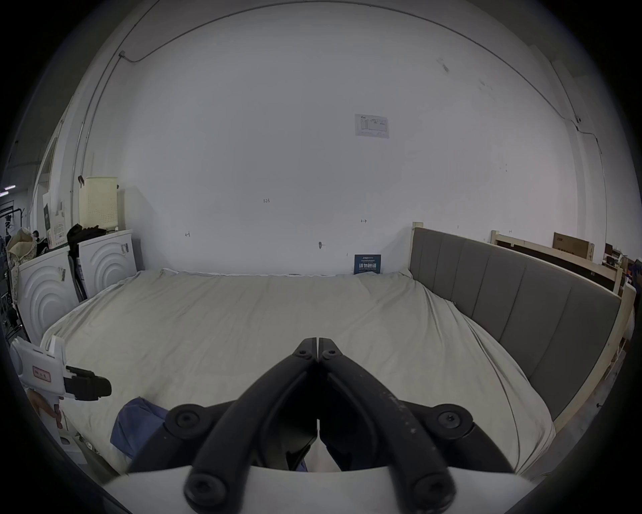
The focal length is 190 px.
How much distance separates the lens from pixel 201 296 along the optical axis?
0.785 metres

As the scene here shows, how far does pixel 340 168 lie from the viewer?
3.559 feet

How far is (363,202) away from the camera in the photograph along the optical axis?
113.5cm

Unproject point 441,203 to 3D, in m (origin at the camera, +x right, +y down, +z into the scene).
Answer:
(0.843, -0.377, 1.124)

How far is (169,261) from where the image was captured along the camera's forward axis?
122.7 cm

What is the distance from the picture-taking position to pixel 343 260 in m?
1.219

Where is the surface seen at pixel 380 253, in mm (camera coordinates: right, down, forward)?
(387, -29, 1208)

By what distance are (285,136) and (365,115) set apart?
0.540 metres

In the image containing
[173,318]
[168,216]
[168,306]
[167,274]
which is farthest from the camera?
[168,216]

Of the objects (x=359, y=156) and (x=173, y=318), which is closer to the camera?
(x=173, y=318)

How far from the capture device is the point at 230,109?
0.961m

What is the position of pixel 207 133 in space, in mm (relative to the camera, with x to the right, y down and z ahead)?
(-804, -882, 999)

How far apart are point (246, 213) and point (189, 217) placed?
0.477 m

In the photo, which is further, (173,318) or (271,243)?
(271,243)

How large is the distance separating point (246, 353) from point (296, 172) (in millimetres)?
1009

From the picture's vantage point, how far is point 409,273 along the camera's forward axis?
42.54 inches

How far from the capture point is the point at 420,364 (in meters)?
0.409

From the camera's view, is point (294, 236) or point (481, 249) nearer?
point (481, 249)

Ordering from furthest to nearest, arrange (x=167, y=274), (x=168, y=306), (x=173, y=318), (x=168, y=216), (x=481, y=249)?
(x=168, y=216) → (x=167, y=274) → (x=168, y=306) → (x=173, y=318) → (x=481, y=249)

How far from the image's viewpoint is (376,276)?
1107mm

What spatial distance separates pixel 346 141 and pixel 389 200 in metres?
0.469

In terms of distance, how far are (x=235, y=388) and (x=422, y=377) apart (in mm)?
454

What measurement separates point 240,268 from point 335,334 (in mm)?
909
